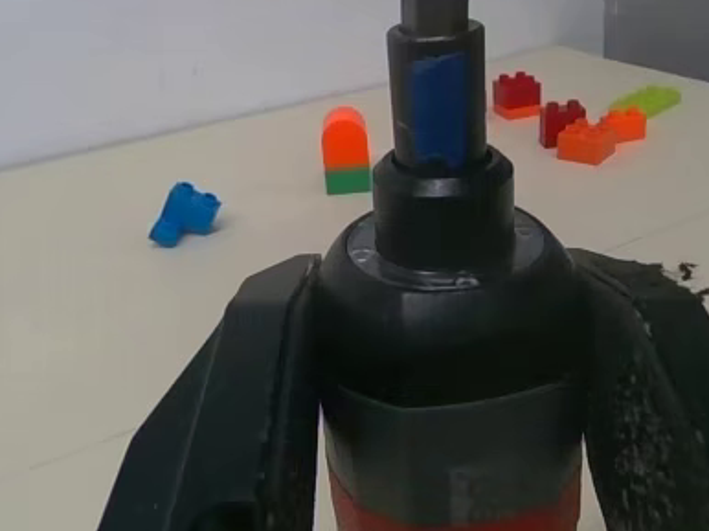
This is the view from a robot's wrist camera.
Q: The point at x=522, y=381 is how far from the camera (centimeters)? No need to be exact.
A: 8 centimeters from the camera.
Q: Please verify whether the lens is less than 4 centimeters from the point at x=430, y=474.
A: no
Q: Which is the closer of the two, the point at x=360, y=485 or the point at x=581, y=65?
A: Going with the point at x=360, y=485.
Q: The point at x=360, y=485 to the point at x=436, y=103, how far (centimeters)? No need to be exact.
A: roughly 5 centimeters
